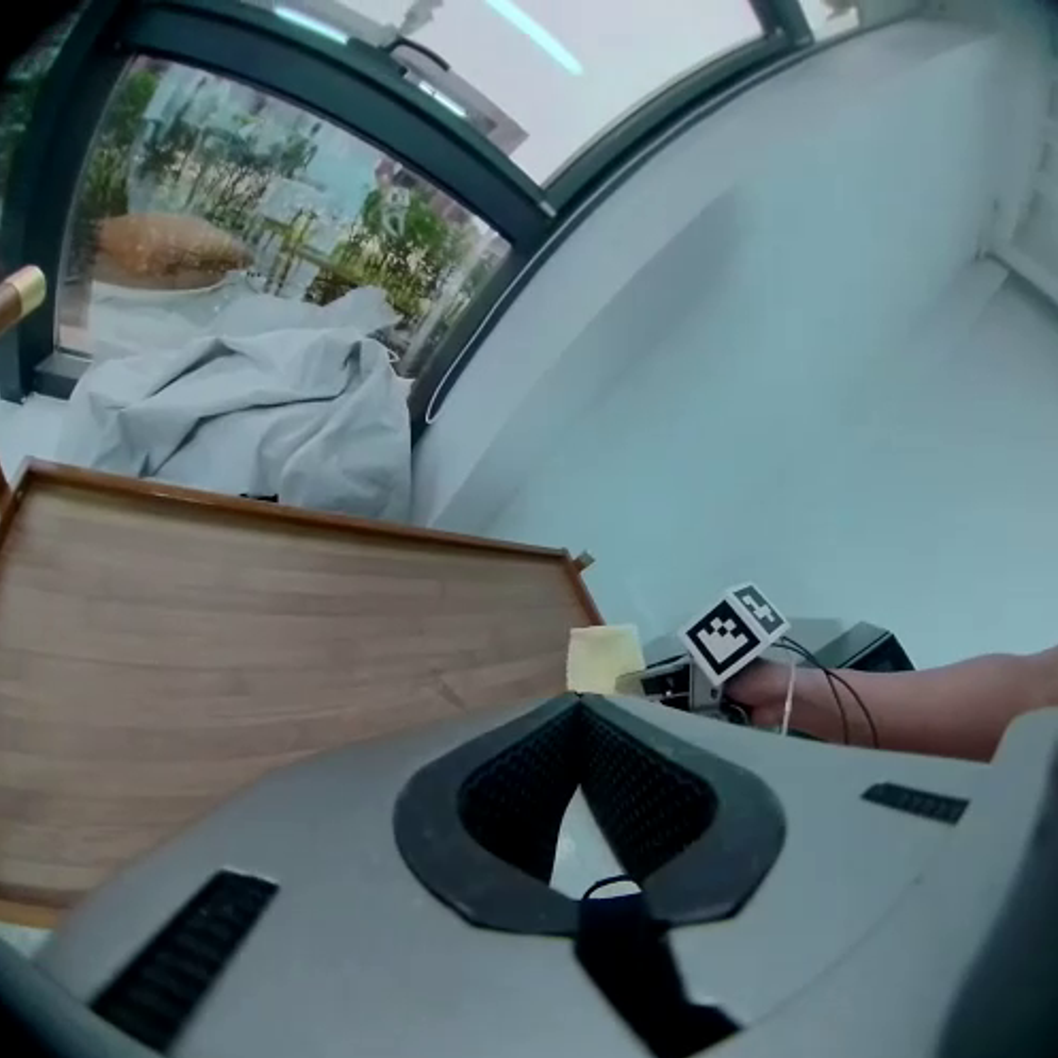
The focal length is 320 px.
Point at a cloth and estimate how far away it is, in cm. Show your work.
Pixel: (603, 656)
Endpoints: (567, 659), (643, 659)
Size in pixels = 643 − 567 = 76 px
Real size ≈ 9.5 cm
Depth = focal length × real size ÷ size in pixels = 320 × 9.5 ÷ 76 = 40.0 cm
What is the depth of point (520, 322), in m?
0.49
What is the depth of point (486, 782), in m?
0.06
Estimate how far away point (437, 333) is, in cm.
66.3
